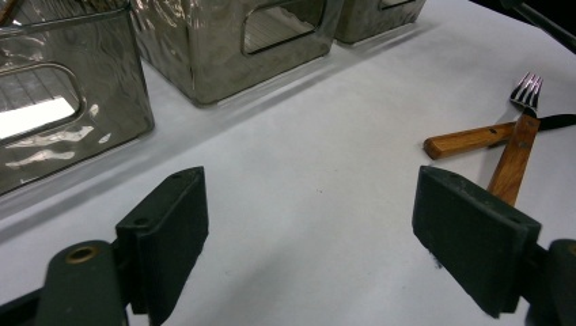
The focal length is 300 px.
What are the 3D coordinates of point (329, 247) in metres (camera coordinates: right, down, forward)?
(0.021, 0.044, 0.153)

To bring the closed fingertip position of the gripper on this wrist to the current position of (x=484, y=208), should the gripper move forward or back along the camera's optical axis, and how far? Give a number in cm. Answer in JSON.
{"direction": "back", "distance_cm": 4.4}

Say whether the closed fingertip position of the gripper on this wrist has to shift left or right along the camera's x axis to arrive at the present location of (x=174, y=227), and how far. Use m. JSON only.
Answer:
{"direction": "left", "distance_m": 0.037}

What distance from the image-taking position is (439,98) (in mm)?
265

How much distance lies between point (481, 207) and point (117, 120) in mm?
171

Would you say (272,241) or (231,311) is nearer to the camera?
(231,311)

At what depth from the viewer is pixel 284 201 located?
0.17 m

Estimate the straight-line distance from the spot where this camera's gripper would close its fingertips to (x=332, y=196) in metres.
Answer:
0.07

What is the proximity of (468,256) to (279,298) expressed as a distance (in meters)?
0.09

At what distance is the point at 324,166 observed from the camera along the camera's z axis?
19.0cm

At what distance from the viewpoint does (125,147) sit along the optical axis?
17.6 centimetres

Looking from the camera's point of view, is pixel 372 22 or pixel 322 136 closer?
pixel 322 136

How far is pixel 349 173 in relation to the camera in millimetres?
189

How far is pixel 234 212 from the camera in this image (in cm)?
15.9

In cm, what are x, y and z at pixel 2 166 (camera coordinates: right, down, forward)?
(-13.0, 0.1, 13.3)

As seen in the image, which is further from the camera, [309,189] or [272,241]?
[309,189]

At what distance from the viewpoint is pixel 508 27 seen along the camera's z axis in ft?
1.35

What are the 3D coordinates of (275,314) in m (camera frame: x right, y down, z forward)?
(-0.006, 0.066, 0.128)

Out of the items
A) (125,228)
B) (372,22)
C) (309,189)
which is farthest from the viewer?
(372,22)

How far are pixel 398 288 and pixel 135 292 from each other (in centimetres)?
12.3

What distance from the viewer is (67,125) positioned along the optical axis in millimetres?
143

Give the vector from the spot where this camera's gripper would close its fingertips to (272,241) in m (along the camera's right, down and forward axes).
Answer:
(-0.018, 0.032, 0.037)

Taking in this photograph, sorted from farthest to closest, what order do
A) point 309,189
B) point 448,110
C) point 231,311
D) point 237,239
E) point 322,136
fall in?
point 448,110, point 322,136, point 309,189, point 237,239, point 231,311

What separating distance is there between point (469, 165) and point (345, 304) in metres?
0.14

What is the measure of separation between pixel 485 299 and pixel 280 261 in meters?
0.09

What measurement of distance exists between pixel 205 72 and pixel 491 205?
16.9cm

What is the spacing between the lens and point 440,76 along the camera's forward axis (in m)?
0.29
